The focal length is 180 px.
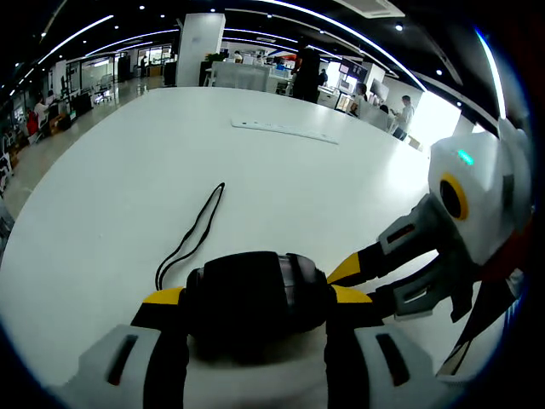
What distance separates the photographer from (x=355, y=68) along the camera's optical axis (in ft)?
7.67

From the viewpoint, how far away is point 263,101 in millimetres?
629

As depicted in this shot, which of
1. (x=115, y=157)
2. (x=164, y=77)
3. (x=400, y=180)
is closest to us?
(x=115, y=157)

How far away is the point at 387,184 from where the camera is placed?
361 mm

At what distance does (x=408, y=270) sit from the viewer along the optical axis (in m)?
0.19

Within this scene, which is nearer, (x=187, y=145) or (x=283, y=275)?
(x=283, y=275)

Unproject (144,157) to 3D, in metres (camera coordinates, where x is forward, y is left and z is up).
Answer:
(0.244, 0.200, 0.084)

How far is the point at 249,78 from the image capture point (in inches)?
48.40

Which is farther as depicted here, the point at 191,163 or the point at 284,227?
the point at 191,163

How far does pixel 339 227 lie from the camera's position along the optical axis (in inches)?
8.74

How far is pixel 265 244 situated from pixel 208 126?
1.014 feet

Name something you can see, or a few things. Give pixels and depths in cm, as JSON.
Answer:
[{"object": "thin black strap", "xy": [194, 235], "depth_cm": 17.0}]

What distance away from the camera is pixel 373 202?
0.28 metres

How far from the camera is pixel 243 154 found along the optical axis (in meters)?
0.30

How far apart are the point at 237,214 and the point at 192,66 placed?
5328mm

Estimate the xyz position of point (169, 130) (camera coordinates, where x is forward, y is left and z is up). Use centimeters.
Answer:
(32.2, 20.2, 16.4)

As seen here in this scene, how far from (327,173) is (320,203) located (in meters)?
0.10

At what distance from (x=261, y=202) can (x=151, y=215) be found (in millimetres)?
134
